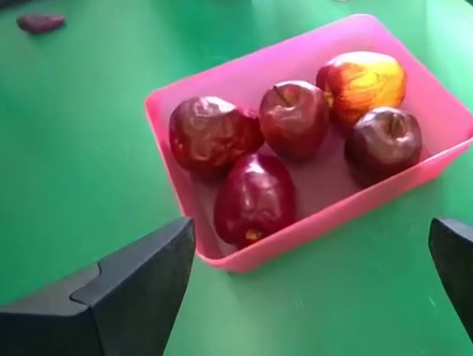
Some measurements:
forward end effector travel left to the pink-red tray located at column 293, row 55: 299 millimeters
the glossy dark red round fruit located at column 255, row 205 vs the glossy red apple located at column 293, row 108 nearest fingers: the glossy dark red round fruit
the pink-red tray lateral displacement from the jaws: left by 7 millimeters
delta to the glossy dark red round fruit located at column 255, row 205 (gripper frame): left by 38 millimeters, down by 60 millimeters, forward by 155 millimeters
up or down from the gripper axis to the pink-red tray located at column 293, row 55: up
